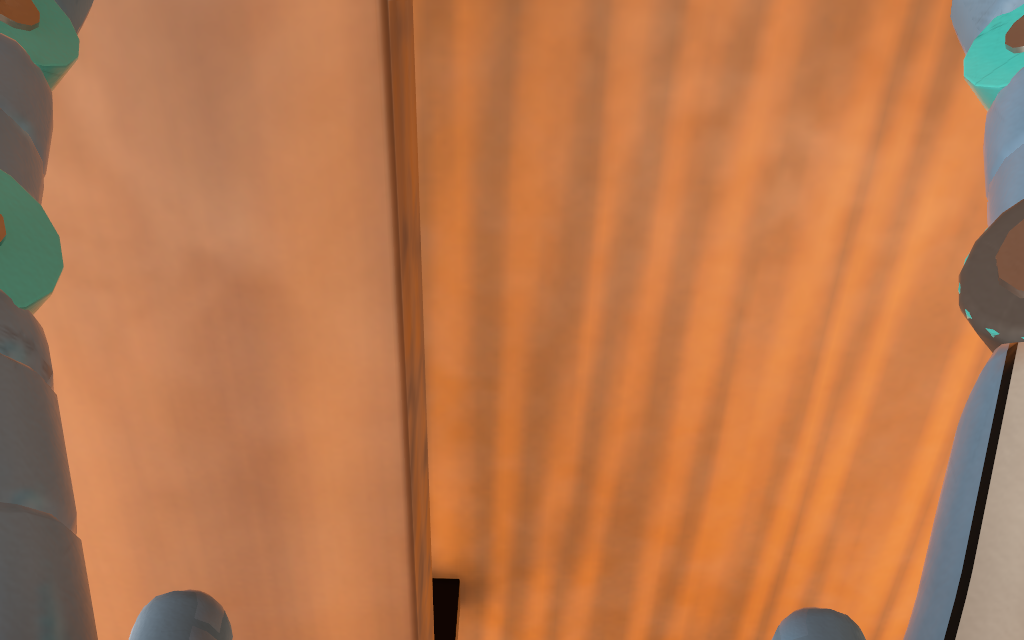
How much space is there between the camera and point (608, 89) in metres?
0.631

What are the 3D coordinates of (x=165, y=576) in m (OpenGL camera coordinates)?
(-0.084, -0.062, -0.226)

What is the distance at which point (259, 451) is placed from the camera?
8.01 inches

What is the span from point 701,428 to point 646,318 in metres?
0.123

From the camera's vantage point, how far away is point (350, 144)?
16.4 centimetres

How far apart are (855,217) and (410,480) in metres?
0.555

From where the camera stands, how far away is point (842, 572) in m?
0.883

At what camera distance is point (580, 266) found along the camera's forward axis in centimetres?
70.6

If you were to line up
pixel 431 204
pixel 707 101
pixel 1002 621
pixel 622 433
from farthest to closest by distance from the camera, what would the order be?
1. pixel 622 433
2. pixel 431 204
3. pixel 707 101
4. pixel 1002 621

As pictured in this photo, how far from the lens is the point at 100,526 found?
217mm

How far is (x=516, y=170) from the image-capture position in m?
0.664

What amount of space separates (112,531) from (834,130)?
561mm

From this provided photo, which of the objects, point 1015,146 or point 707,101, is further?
point 707,101

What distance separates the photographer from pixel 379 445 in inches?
7.96

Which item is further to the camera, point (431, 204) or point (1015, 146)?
point (431, 204)

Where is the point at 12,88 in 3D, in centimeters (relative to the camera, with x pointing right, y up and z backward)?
(-3.9, 1.8, -7.3)

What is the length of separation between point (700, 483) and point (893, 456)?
0.166 meters

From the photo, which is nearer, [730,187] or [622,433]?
[730,187]

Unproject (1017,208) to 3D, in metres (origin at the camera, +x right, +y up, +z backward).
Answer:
(0.036, 0.008, -0.066)

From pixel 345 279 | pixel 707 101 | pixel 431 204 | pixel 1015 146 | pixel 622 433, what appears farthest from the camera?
pixel 622 433

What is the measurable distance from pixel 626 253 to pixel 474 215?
117 mm

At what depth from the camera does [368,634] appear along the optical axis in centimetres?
23.6

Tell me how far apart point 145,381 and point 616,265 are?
537 millimetres
